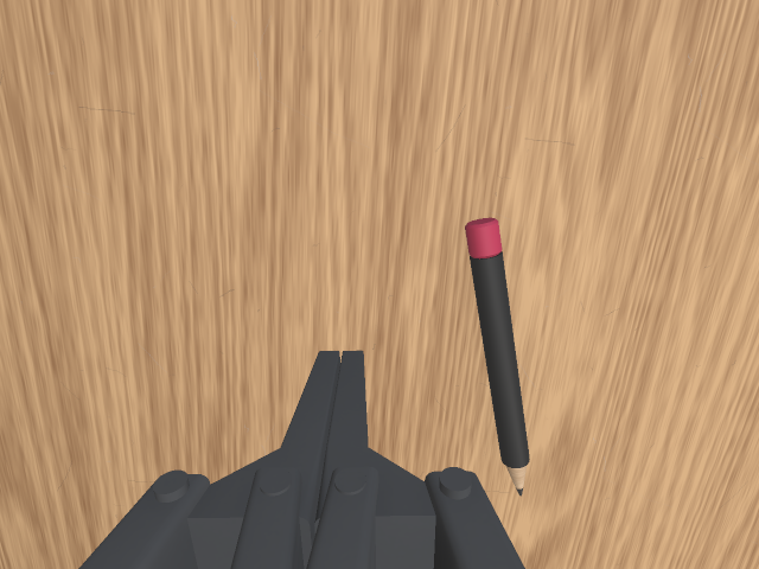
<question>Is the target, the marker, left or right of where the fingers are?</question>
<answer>Right.</answer>
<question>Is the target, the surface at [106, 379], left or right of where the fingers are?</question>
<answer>Left.</answer>
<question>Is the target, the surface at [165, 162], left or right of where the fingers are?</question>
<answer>Left.</answer>
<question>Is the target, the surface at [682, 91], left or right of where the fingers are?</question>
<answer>Right.</answer>
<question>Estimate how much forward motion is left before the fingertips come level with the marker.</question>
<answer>2.2 inches.</answer>
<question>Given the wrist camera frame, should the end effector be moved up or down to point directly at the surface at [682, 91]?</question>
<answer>Up.</answer>
